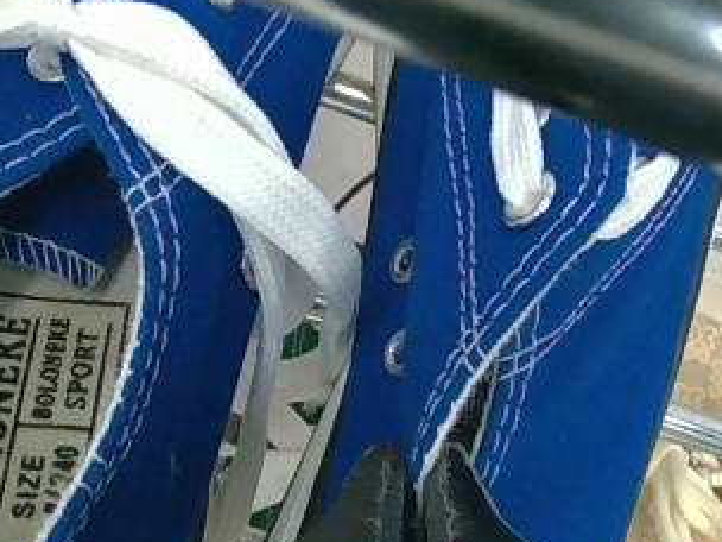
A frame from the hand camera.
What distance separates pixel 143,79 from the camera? Maybe 0.140 metres.
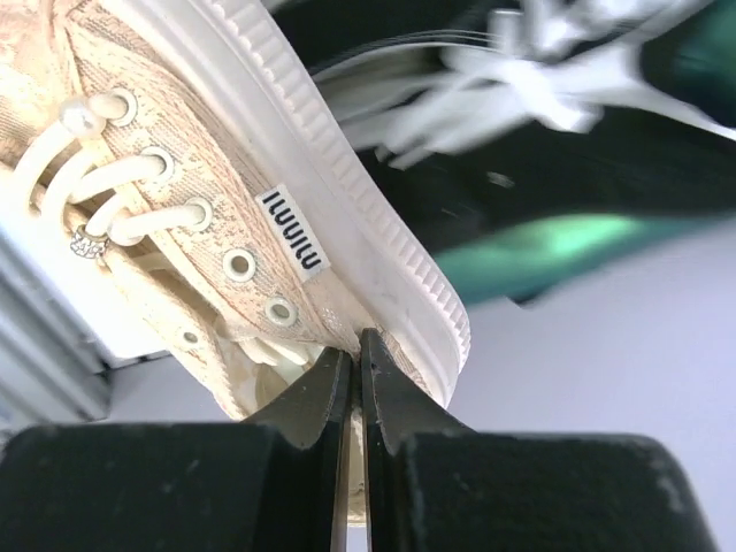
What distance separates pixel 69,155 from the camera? Maybe 0.116 metres.
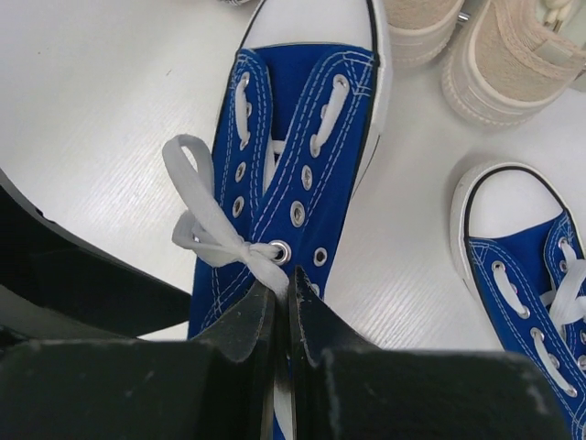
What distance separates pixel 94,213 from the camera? Maybe 0.340 metres.
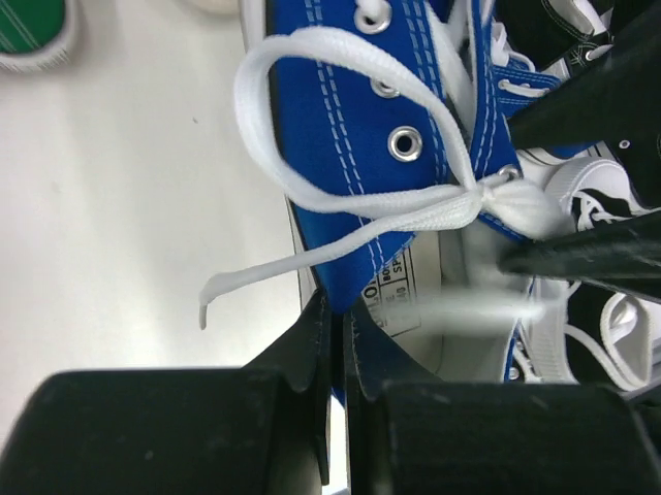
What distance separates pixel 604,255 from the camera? Maybe 0.114 metres.
